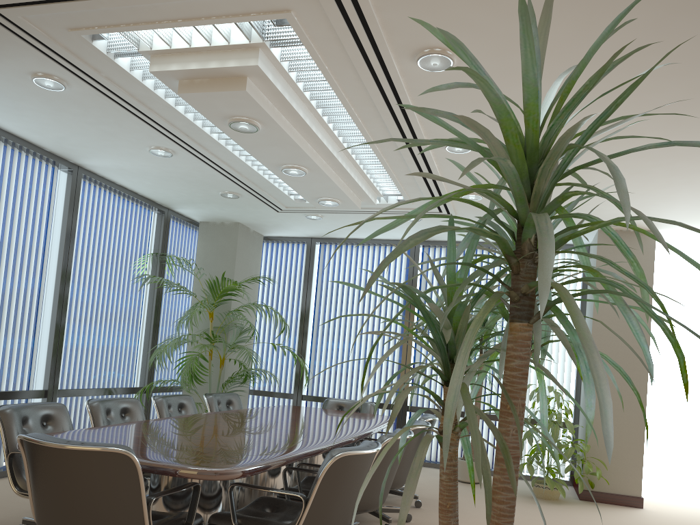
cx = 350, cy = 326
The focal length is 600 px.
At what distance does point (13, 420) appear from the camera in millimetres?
3663

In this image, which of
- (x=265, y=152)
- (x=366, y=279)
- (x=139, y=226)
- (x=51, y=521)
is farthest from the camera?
(x=366, y=279)

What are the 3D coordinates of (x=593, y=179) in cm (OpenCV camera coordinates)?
(209, -126, 517)

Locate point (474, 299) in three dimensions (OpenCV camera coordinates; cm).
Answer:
(26, -6, 125)

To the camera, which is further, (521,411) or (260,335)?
(260,335)

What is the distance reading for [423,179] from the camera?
5.55 m

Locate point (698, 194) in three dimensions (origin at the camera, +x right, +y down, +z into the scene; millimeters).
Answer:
(3086, -1169, 5331)

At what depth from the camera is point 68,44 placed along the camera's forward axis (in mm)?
3585

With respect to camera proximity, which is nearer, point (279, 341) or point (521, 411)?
point (521, 411)

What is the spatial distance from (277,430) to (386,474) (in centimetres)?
325

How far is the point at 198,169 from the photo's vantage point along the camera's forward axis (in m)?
5.85

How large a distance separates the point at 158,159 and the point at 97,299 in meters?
1.93

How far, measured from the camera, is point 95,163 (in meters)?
5.96

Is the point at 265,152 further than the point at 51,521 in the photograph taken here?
Yes

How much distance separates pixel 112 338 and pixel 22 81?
3401 mm

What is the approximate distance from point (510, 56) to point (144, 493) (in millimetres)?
2918

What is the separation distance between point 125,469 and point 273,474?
6.99 feet

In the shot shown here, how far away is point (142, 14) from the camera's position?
3.19 meters

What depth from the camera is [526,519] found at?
5.56m

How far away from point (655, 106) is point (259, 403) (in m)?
6.54

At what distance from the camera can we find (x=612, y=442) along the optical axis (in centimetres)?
86

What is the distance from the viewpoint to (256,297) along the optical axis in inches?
345

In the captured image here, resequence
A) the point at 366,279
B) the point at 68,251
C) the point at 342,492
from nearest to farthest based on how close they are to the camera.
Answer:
the point at 342,492, the point at 68,251, the point at 366,279
